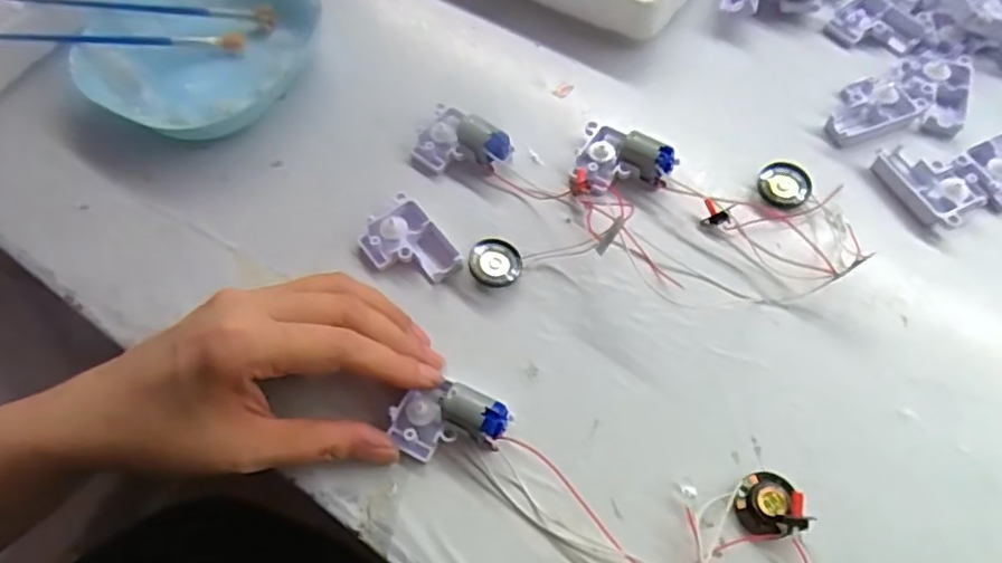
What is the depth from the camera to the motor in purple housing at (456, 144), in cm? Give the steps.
Edges: (412, 150), (513, 150)
Physical span parallel to the image plane ≈ 5.5 cm
Span in the image = 513 − 412 = 101 px
Focal length ≈ 670 px
Distance from the camera = focal length × physical span ÷ span in the image = 670 × 5.5 ÷ 101 = 36.5 cm
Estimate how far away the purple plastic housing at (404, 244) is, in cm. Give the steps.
Edges: (377, 215), (436, 283)
Physical span parallel to the image plane ≈ 4.5 cm
Span in the image = √((436 − 377)² + (283 − 215)²) = 90 px
Distance from the camera = focal length × physical span ÷ span in the image = 670 × 4.5 ÷ 90 = 33.5 cm
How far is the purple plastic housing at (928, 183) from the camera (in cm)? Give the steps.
Edges: (873, 174), (976, 175)
Physical span parallel to the image plane ≈ 5.3 cm
Span in the image = √((976 − 873)² + (175 − 174)²) = 103 px
Distance from the camera = focal length × physical span ÷ span in the image = 670 × 5.3 ÷ 103 = 34.5 cm
